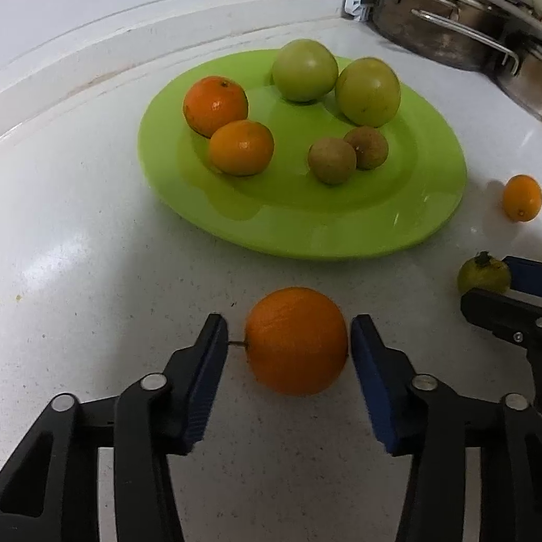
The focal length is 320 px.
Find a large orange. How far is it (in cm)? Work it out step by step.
Location: (296, 332)
Edges: (245, 341), (347, 341)
Size in pixels = 347 - 245 = 102 px
True size ≈ 3.6 cm
Distance from the camera = focal length × true size / size in pixels = 320 × 3.6 / 102 = 11.3 cm
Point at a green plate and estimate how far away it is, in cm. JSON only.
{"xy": [279, 212], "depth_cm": 16.2}
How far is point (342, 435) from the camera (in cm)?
11.6
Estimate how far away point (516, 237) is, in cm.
18.9
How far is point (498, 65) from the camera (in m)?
0.342
